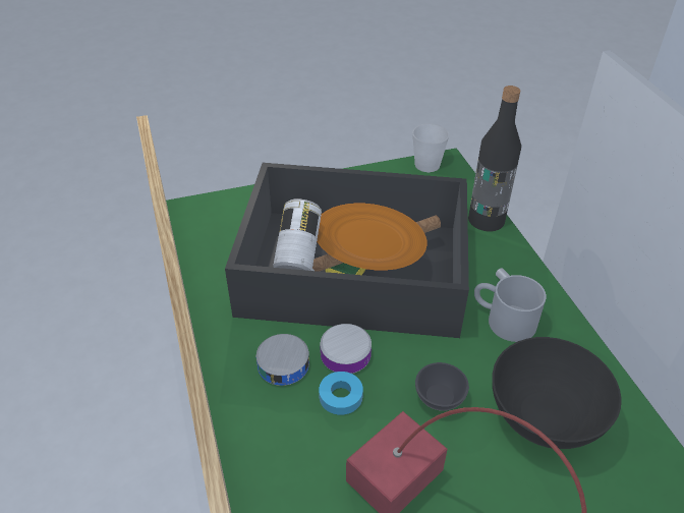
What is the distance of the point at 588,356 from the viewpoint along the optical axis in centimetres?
106.0

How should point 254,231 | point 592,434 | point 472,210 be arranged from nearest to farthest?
1. point 592,434
2. point 254,231
3. point 472,210

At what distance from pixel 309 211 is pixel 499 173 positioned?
377 millimetres

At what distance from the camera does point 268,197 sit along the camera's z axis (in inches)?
53.82

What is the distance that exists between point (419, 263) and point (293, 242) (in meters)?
0.284

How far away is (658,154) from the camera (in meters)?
1.445

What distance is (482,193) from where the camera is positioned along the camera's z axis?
4.349 feet

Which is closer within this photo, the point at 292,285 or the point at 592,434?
the point at 592,434

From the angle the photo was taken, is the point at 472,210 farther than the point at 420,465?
Yes

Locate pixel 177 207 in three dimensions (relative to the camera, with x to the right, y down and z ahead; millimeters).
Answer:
(-342, -103, 1431)

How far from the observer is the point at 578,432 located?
3.376 ft

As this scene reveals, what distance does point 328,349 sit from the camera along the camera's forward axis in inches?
43.84

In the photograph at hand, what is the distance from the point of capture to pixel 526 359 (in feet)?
3.586

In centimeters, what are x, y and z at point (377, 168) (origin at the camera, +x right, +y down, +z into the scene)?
(7.9, -19.8, 153.5)

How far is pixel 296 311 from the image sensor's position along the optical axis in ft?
3.873

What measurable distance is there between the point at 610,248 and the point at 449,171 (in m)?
0.483

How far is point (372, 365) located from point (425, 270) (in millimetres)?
249
